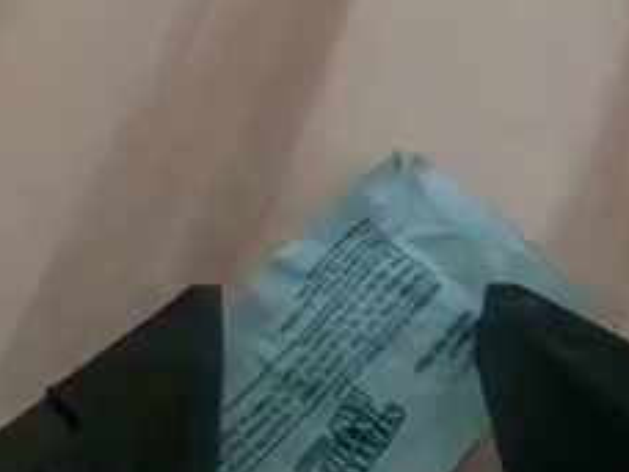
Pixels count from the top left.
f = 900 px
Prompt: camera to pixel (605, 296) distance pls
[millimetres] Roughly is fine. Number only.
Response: 106

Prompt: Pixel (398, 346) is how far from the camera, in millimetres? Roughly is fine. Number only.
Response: 104

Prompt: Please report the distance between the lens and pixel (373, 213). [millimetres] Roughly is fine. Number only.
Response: 106

